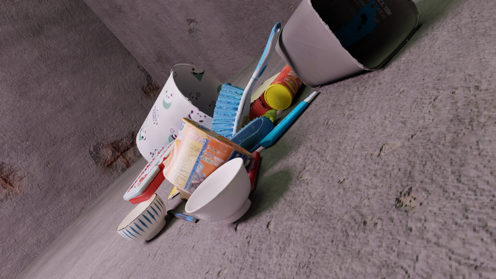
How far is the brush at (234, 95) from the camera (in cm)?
81.7
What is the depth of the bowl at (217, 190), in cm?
56.0
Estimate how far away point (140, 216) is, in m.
0.774
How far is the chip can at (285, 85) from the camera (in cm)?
95.2
